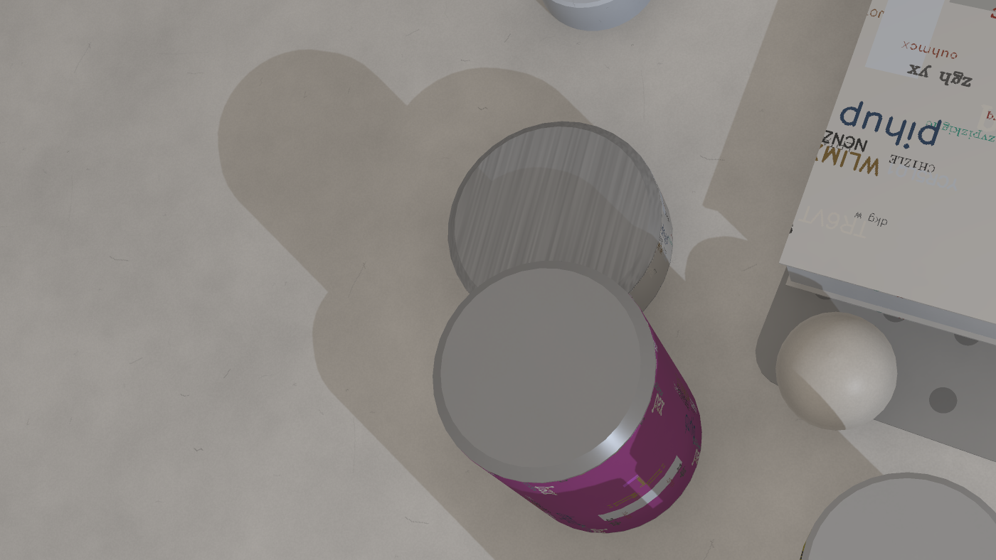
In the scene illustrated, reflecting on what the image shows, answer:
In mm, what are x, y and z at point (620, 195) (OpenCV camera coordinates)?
(46, -32, 578)

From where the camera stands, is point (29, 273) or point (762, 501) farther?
point (29, 273)

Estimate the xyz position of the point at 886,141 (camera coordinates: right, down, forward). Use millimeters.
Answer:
(144, -52, 564)

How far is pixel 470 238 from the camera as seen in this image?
58.9 centimetres

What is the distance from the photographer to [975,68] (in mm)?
563

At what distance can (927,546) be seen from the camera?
0.40 m

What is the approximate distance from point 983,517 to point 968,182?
0.603ft

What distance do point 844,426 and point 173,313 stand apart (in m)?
0.29

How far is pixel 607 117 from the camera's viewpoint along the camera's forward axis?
2.063 feet

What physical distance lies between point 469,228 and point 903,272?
0.16 meters

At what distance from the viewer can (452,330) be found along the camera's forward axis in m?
0.50

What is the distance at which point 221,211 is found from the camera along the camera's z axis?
2.181 feet

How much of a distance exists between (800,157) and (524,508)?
17.6 cm

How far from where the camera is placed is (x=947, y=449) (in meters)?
0.55

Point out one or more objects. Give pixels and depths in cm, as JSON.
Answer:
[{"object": "ball", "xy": [836, 371], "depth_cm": 52.7}]

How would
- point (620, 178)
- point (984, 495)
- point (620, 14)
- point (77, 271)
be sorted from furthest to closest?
point (77, 271) > point (620, 14) > point (620, 178) > point (984, 495)

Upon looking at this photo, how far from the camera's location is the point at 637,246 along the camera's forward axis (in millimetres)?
570

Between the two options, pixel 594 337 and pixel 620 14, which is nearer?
pixel 594 337
